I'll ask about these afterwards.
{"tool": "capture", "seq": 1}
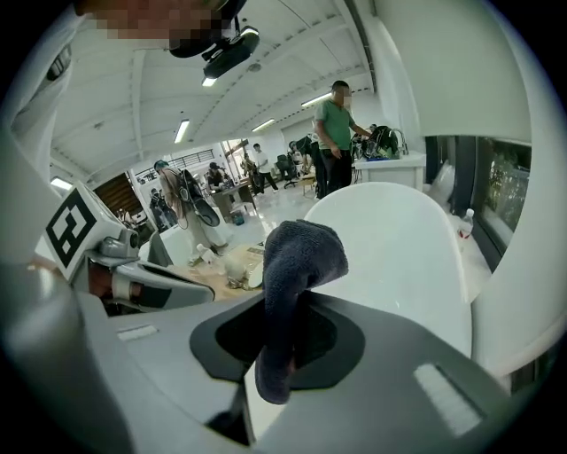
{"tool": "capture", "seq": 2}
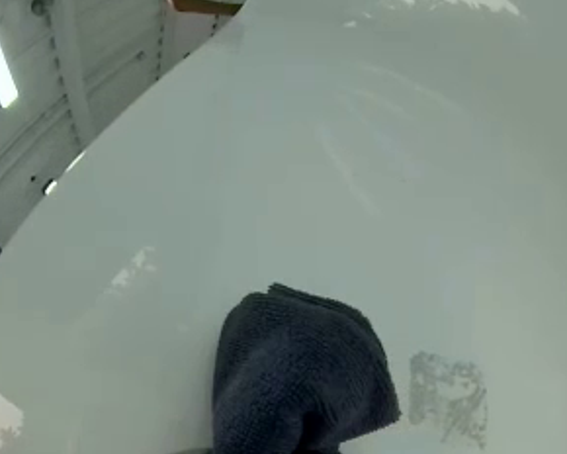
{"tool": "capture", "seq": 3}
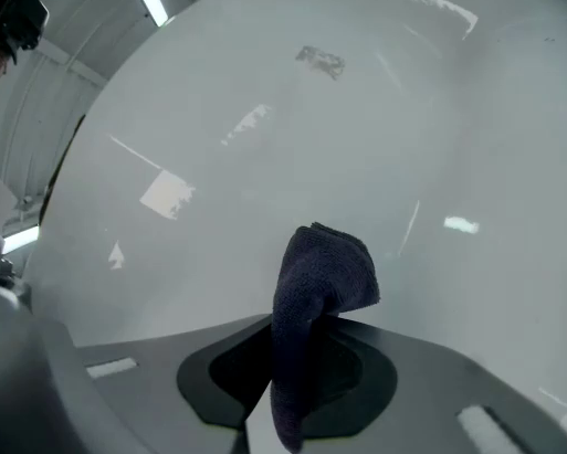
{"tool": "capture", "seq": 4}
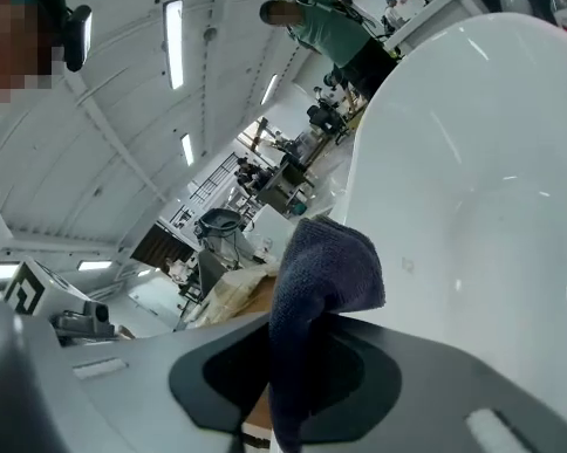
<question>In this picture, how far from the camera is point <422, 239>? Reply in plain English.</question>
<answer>Close to 48.3 centimetres.</answer>
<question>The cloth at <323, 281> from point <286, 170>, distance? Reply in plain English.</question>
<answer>Approximately 360.4 centimetres.</answer>
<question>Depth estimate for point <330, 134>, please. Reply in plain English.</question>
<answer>Its depth is about 427.3 centimetres.</answer>
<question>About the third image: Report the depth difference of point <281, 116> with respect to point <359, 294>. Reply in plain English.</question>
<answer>Point <281, 116> is farther by 7.5 centimetres.</answer>
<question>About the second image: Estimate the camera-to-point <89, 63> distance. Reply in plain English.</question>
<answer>Point <89, 63> sits about 297.5 centimetres away.</answer>
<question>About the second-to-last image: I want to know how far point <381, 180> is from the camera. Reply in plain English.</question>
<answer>It's roughly 16.7 centimetres from the lens.</answer>
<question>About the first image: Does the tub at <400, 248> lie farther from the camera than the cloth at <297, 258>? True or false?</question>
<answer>True.</answer>
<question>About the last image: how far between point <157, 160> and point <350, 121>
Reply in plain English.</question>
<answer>It comes to 386.5 centimetres.</answer>
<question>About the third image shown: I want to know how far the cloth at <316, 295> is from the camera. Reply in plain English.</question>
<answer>8.4 centimetres from the camera.</answer>
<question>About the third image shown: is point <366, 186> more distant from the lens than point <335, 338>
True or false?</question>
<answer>True.</answer>
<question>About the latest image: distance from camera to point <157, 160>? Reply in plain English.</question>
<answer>Close to 323.5 centimetres.</answer>
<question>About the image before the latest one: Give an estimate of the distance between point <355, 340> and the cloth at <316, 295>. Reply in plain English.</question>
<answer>Just about 3.0 centimetres.</answer>
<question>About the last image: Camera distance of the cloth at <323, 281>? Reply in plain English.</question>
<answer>Depth: 8.2 centimetres.</answer>
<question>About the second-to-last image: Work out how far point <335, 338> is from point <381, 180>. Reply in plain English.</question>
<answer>It comes to 16.8 centimetres.</answer>
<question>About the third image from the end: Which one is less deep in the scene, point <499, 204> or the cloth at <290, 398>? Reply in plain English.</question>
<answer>The cloth at <290, 398> is nearer.</answer>
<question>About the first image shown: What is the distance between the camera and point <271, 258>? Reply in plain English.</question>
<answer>I'd estimate 9.4 centimetres.</answer>
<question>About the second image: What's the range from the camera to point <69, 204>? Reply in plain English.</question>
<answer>Around 14.1 centimetres.</answer>
